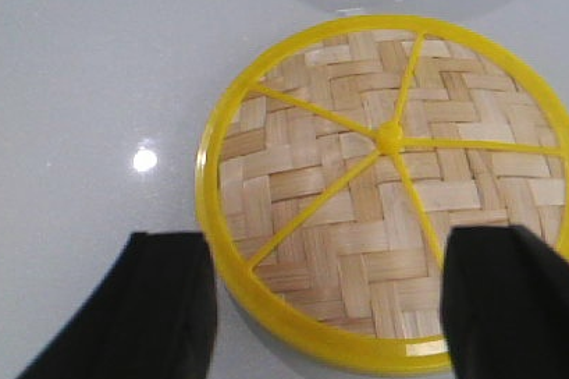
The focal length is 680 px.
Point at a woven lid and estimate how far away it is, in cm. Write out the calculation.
Pixel: (373, 134)
Edges: (242, 302), (529, 68)
Apparent span = sqrt((529 - 242)^2 + (302 - 68)^2) = 370 px
Actual span ≈ 22.0 cm
Depth = focal length * actual span / apparent span = 680 * 22.0 / 370 = 40.4 cm
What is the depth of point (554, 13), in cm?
47.4
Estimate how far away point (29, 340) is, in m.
0.36
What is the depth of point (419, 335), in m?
0.34
